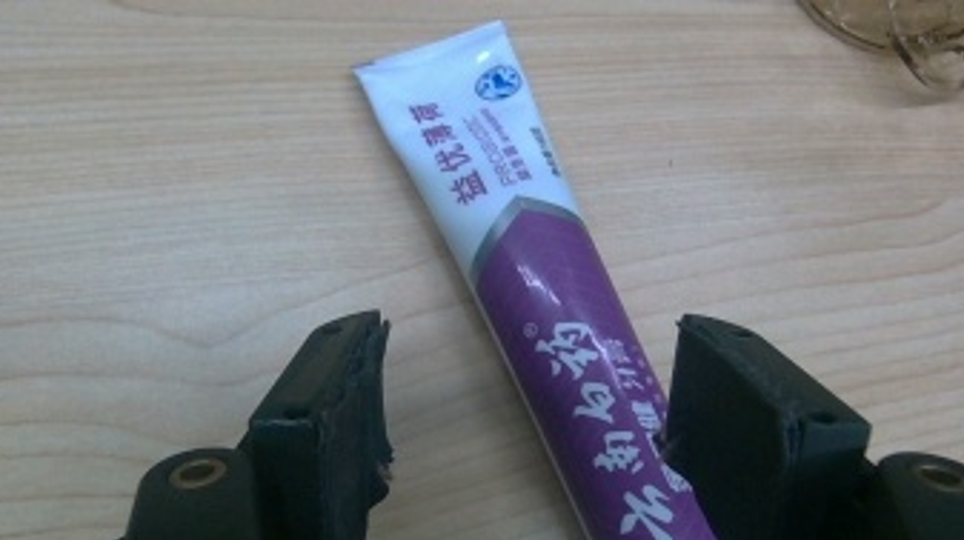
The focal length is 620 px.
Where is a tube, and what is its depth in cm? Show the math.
Pixel: (567, 355)
Endpoints: (523, 400), (638, 348)
Apparent size = √((638 - 523)² + (400 - 348)²) = 126 px
Actual size ≈ 2.9 cm
Depth = focal length × actual size / apparent size = 620 × 2.9 / 126 = 14.3 cm
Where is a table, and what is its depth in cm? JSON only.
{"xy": [78, 184], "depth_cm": 16.5}
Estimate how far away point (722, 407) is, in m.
0.087
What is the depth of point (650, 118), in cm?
19.1
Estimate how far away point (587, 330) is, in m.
0.141
